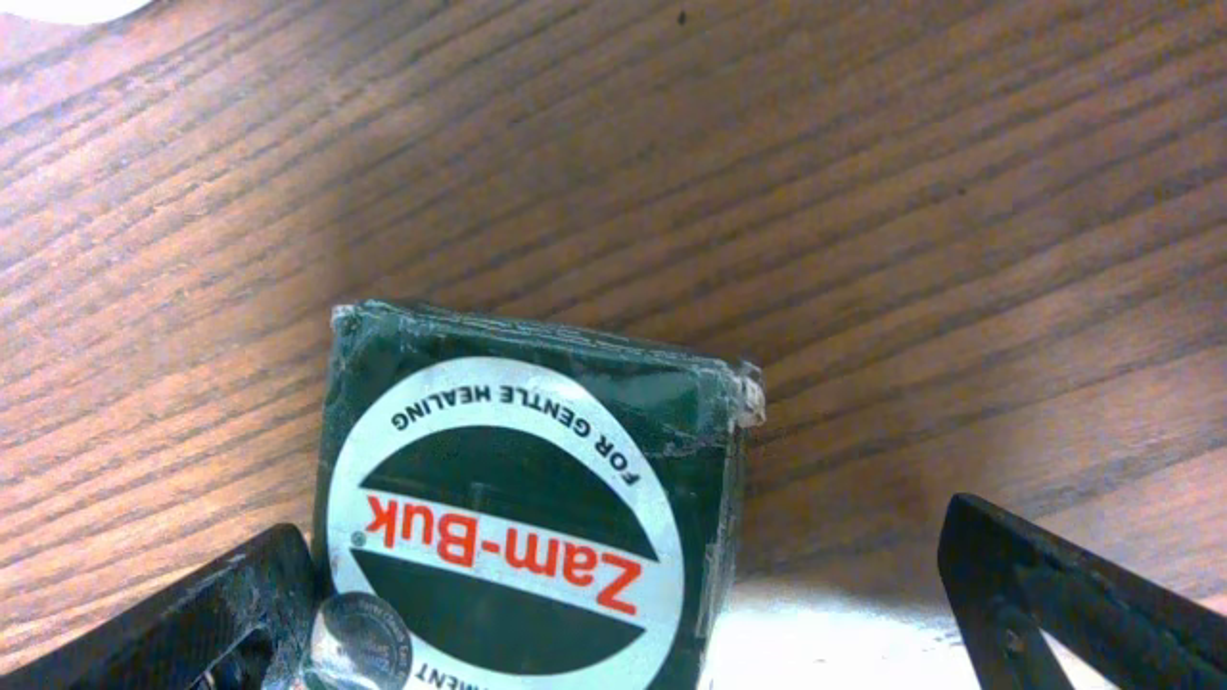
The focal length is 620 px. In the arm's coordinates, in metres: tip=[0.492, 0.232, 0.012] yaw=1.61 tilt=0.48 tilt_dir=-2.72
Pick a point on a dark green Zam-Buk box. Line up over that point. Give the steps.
Dark green Zam-Buk box: pixel (528, 501)
Where the gripper would land: (606, 570)
Gap right in the picture ≈ -0.010 m
Gap up in the picture ≈ 0.012 m
Picture right, in the arm's axes = (cos(yaw), sin(yaw)) = (cos(1.61), sin(1.61)) = (-0.039, 0.999)
Picture up, in the arm's axes = (-sin(yaw), cos(yaw)) = (-0.999, -0.039)
Move = gap right × picture right + gap up × picture up = -0.010 × (-0.039, 0.999) + 0.012 × (-0.999, -0.039) = (-0.012, -0.010) m
Goal = tip + move = (0.492, 0.232) + (-0.012, -0.010) = (0.480, 0.222) m
Distance to move = √((-0.012)² + (-0.010)²) = 0.016 m
Lined up to begin with (within 0.02 m)? 0.016 < 0.02, so yes
